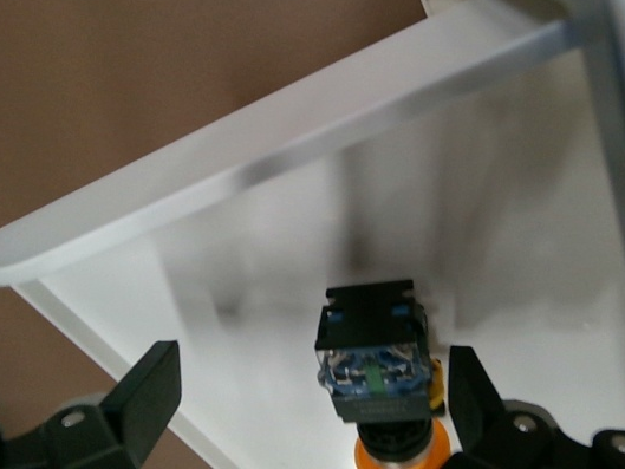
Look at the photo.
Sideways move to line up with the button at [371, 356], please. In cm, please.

right by 1.8 centimeters

